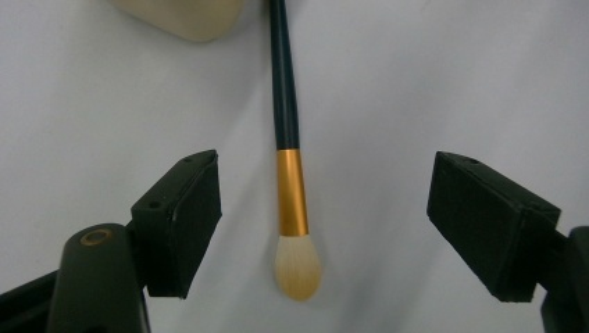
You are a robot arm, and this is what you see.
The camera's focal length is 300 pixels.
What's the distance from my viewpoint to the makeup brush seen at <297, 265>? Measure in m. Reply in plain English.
From the lens, the makeup brush seen at <297, 265> is about 0.155 metres away.

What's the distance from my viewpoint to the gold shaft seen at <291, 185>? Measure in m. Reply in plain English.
From the lens, the gold shaft seen at <291, 185> is about 0.159 metres away.

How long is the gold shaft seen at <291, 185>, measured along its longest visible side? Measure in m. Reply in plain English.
The true length of the gold shaft seen at <291, 185>, not its pixel size, is 0.045 metres.

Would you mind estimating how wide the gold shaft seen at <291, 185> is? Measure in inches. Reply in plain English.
The real width of the gold shaft seen at <291, 185> is roughly 0.5 inches.

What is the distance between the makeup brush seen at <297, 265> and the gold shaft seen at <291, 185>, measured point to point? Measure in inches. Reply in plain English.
In the real scene, the makeup brush seen at <297, 265> and the gold shaft seen at <291, 185> are separated by 1.6 inches, point to point.

